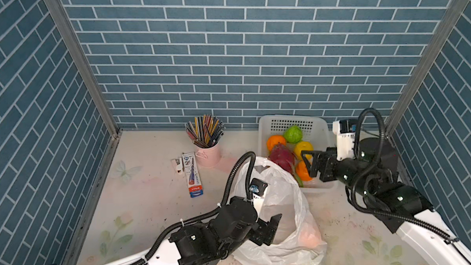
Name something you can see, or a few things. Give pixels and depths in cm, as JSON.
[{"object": "pink pencil cup", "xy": [209, 157], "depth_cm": 105.0}, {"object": "toothpaste box", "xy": [192, 171], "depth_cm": 107.9}, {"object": "small white eraser box", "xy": [177, 166], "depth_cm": 108.4}, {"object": "colored pencils bundle", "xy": [204, 131], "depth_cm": 105.5}]
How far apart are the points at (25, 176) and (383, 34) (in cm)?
114.9
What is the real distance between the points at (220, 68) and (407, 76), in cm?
69.7
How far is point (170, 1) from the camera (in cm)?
86.4
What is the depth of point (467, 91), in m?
0.84
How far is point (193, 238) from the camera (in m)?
0.54
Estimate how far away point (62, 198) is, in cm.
91.5
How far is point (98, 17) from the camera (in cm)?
90.2
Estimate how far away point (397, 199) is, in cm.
52.2
